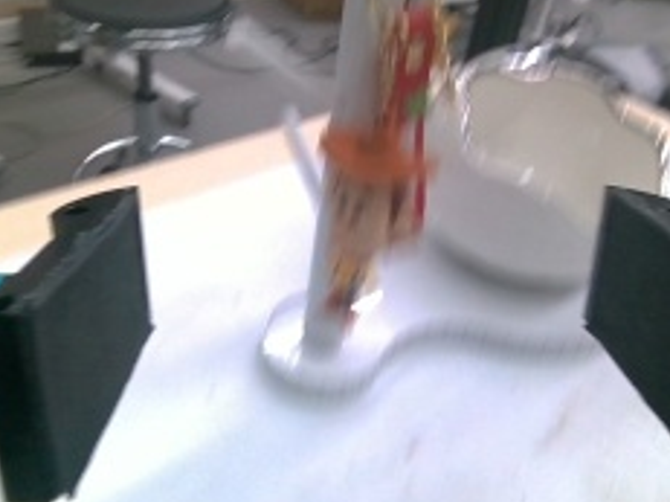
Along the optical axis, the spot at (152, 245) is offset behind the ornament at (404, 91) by 16.4 centimetres.
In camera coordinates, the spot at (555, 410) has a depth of 30.6 centimetres.
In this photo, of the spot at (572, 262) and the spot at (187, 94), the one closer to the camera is the spot at (572, 262).
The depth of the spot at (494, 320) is 33.0 centimetres.
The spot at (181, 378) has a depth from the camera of 29.0 centimetres.
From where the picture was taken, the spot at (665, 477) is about 28.5 centimetres away.
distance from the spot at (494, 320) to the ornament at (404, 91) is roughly 17.0 centimetres
